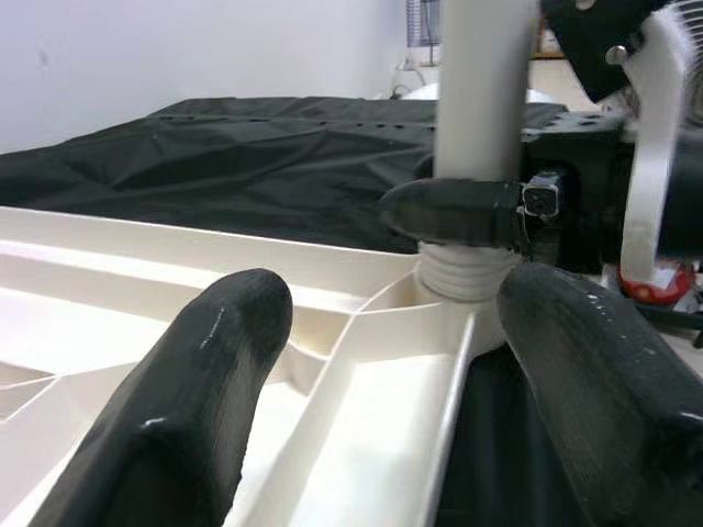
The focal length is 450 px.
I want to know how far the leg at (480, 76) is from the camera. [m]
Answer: 0.174 m
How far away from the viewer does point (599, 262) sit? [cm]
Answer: 15.9 cm
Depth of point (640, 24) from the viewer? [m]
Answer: 0.128 m
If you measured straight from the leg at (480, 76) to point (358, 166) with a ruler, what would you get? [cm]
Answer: 25.7 cm
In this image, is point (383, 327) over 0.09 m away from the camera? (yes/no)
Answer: yes
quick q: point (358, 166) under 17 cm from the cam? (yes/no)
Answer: no
